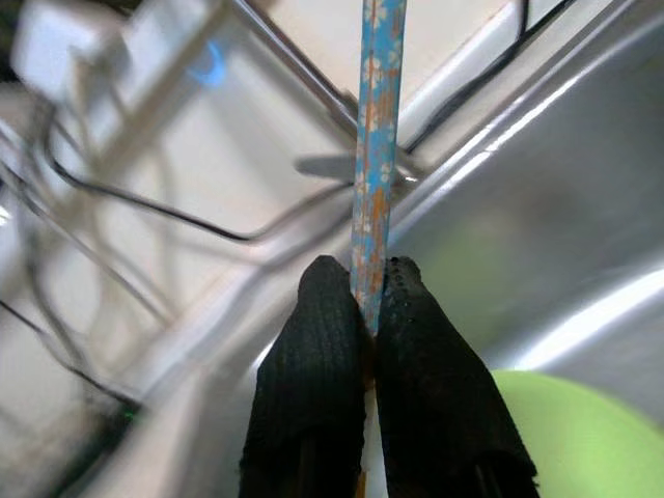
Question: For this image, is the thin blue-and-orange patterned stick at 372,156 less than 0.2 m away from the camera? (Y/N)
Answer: Y

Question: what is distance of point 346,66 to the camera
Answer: 0.355 m

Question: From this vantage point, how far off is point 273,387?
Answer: 0.063 m

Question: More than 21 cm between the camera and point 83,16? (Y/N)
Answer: Y

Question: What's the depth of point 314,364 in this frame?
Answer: 0.064 m

